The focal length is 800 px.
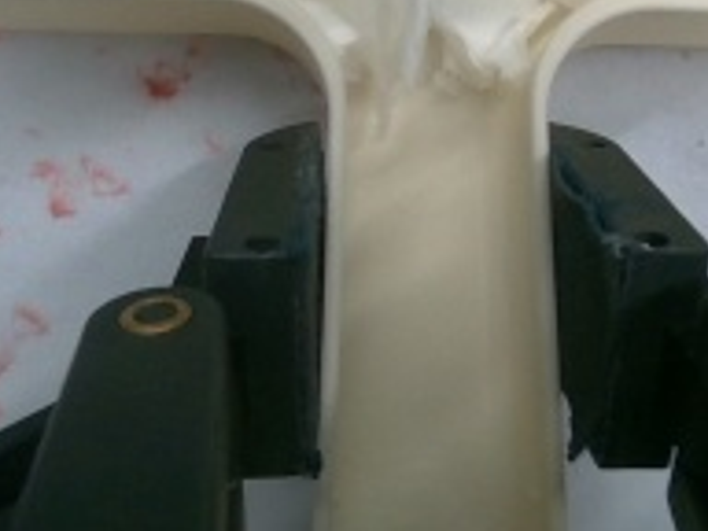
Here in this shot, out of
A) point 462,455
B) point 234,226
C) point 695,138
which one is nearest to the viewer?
point 234,226

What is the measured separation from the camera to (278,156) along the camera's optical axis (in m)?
0.084

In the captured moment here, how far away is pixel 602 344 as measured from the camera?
0.234 feet

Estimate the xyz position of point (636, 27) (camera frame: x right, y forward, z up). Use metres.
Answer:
(0.034, 0.096, 0.029)

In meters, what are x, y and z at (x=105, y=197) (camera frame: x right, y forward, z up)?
(-0.034, 0.110, 0.009)

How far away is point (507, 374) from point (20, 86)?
76 millimetres

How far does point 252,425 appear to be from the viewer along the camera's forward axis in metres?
0.070

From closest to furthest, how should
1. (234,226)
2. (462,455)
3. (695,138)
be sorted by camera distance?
(234,226), (462,455), (695,138)

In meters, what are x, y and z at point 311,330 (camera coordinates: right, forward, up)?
(-0.004, 0.071, -0.006)

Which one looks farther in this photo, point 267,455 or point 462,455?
point 462,455

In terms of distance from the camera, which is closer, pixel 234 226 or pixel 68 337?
pixel 234 226

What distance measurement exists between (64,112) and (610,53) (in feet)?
0.255

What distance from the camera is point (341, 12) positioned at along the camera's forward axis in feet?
0.311

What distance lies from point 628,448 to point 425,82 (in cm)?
4.9

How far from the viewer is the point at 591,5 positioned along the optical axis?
0.089 metres

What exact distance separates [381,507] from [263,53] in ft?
0.206

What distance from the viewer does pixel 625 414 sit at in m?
0.072

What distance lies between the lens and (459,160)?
9.7 cm

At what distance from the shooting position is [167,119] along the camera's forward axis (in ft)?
0.365

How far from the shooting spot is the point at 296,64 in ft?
0.368

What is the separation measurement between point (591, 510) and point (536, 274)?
0.038m

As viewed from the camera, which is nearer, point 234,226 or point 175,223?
point 234,226

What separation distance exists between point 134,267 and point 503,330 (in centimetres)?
5.0
